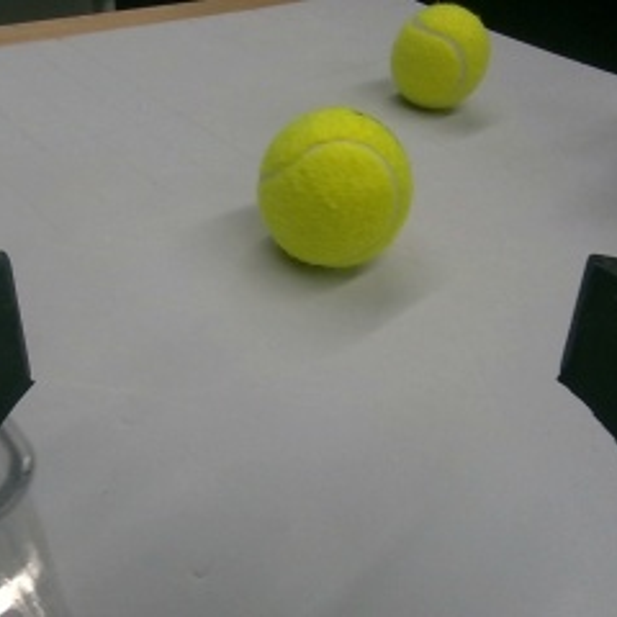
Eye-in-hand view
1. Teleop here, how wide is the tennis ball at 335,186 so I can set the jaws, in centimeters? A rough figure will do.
about 6 cm
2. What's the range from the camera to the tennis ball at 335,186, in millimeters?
about 210 mm
